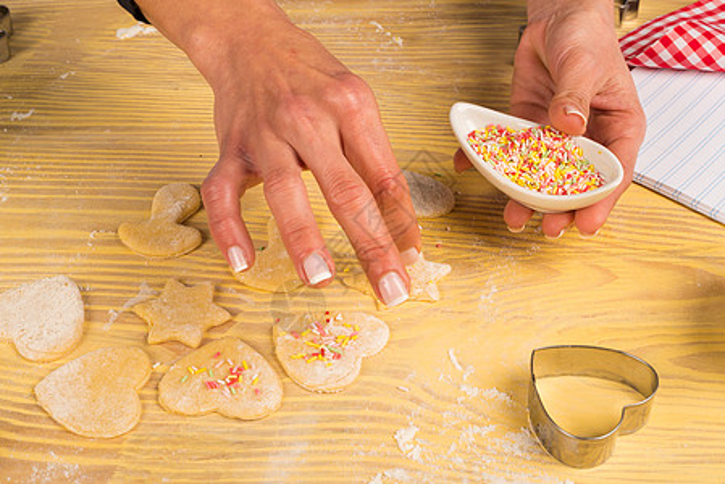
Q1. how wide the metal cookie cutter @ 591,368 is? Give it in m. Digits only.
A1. 0.071

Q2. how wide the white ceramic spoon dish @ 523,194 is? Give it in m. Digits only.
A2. 0.049

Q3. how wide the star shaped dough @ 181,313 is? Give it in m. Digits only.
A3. 0.051

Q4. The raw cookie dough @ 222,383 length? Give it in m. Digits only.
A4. 0.071

